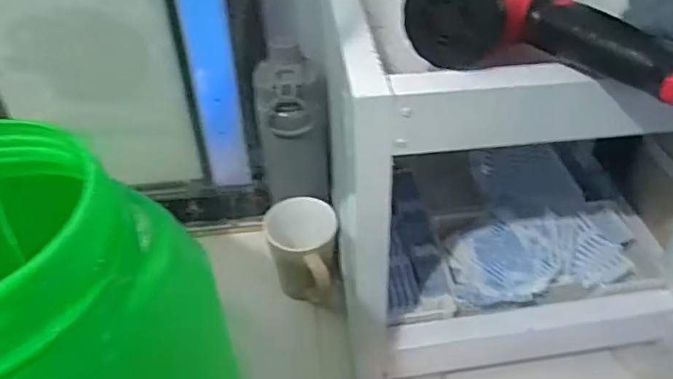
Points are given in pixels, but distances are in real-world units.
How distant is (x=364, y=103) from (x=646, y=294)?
16.50 inches

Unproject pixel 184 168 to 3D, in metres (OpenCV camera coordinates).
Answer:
(-0.186, -0.027, 0.723)

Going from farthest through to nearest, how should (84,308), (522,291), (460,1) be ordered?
(522,291), (460,1), (84,308)

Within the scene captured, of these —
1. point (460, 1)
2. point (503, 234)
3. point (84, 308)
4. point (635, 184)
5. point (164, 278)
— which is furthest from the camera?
point (635, 184)

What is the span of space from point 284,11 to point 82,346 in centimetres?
47.5

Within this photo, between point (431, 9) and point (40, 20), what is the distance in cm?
41.8

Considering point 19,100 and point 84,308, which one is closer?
point 84,308

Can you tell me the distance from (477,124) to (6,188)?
10.81 inches

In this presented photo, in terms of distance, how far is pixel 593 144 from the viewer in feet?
2.43

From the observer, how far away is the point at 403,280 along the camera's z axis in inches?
24.13

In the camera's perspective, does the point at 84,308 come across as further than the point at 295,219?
No

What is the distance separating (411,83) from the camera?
1.235 feet

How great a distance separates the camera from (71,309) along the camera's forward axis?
8.05 inches

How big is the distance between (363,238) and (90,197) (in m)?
0.26

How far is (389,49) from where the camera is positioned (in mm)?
475

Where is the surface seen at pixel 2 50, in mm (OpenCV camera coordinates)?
(-328, -138, 583)

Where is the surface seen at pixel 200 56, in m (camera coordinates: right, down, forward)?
(-0.147, -0.145, 0.628)

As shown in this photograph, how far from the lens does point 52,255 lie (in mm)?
198

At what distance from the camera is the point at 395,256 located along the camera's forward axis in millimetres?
640

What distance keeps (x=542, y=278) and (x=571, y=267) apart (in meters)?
0.04

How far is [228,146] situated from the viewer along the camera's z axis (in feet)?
2.30

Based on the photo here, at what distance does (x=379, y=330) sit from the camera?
52.2 centimetres

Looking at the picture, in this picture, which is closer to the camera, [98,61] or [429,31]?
[429,31]
